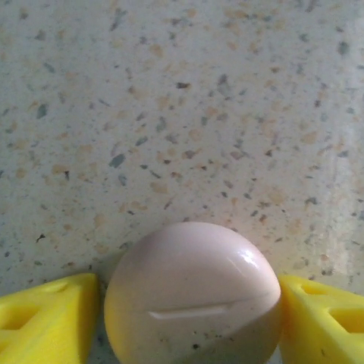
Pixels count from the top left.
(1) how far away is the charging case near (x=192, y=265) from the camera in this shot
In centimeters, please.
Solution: Somewhere near 7.3 cm.
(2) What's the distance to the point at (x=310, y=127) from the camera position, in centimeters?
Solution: 8.9 cm, roughly.
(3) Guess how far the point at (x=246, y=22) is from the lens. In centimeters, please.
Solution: Approximately 8.4 cm.
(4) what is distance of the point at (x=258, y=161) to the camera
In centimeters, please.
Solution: Roughly 9.0 cm.
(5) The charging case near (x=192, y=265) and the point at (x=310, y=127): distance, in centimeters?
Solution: Approximately 5.4 cm.
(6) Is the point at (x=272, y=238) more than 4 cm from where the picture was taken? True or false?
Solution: True
